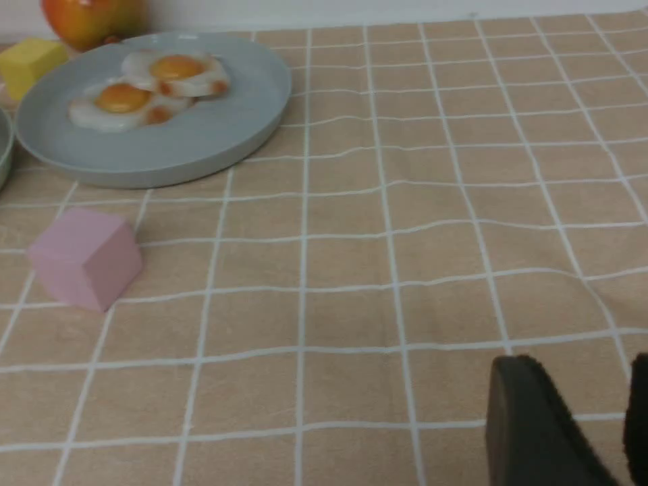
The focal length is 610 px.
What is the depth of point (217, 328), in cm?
29.6
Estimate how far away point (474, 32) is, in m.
0.519
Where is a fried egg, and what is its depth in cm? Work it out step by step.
Location: (175, 75)
Edges: (123, 71), (228, 76)
Size in the image = √((228 - 123)² + (76 - 71)²) = 105 px
Real size ≈ 7.8 cm
Depth = focal length × real size / size in the image = 610 × 7.8 / 105 = 45.3 cm
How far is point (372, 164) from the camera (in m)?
0.387
